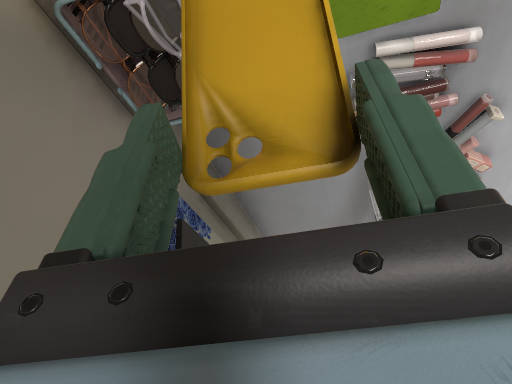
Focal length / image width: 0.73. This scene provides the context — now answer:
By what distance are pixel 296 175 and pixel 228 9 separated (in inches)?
4.23

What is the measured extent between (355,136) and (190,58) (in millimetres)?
95

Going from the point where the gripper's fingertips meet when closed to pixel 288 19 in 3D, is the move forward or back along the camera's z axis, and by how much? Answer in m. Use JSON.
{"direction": "forward", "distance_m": 0.036}

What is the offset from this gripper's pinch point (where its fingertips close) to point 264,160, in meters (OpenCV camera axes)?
(0.001, 0.018, 0.008)

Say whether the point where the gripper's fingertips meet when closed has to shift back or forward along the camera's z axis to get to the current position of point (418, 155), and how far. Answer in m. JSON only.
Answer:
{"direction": "back", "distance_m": 0.059}

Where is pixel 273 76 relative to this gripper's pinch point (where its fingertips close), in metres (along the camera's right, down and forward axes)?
(0.006, -0.023, 0.025)

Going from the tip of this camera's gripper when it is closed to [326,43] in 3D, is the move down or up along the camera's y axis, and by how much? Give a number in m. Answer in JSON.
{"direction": "up", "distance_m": 0.038}

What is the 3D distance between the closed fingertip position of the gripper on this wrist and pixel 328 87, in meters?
0.04

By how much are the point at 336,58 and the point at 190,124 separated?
7.0 cm

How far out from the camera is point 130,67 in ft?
1.21

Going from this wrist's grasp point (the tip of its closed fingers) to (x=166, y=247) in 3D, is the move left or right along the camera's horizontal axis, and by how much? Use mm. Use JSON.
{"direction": "left", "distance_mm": 31}

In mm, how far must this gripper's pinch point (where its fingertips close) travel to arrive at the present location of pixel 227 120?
25

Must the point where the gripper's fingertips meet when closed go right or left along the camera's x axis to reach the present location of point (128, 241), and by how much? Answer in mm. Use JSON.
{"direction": "left", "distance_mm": 37}

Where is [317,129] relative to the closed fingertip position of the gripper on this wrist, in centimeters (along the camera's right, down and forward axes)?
(2.4, 0.4, 0.9)

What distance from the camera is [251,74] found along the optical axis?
0.18 m

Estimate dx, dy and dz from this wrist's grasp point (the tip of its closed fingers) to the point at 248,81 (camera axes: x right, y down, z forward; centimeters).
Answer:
(-0.6, -2.1, 2.6)

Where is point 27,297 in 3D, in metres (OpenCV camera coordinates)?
(-0.043, 0.020, 0.071)

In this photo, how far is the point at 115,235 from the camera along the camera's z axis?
0.313 ft

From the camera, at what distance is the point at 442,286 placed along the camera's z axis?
55 millimetres

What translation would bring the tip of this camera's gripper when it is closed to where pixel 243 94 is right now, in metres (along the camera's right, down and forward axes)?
(-0.008, -0.014, 0.024)
